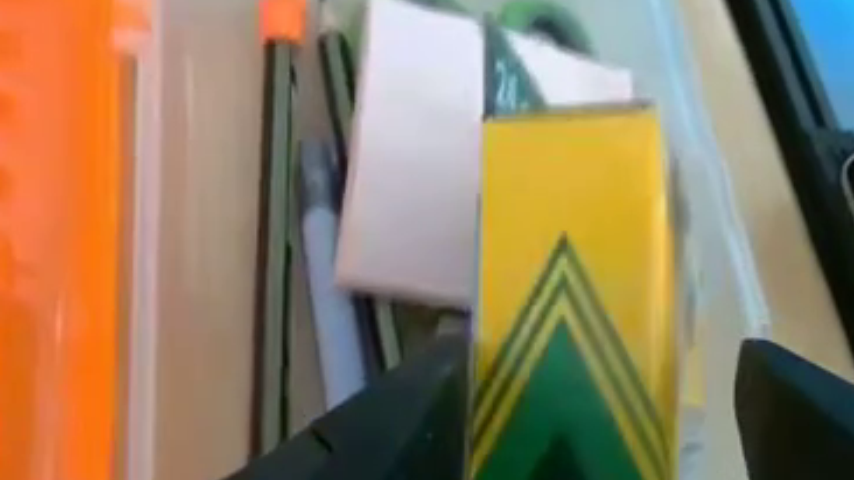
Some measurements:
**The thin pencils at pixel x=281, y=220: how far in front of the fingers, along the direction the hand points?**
62 mm.

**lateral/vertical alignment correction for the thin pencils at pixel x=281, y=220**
Left: 67 mm and up: 4 mm.

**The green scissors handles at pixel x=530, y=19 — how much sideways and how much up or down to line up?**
Left: 12 mm and up: 43 mm.

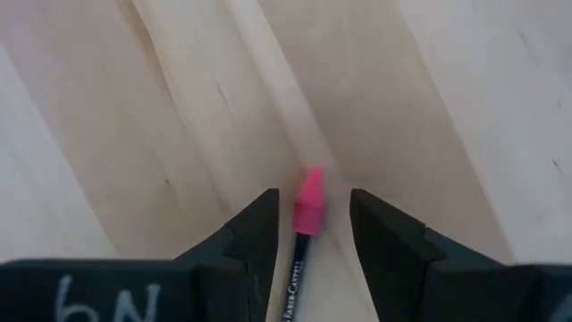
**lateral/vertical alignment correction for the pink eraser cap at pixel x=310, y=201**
Left: 1 mm and up: 2 mm.

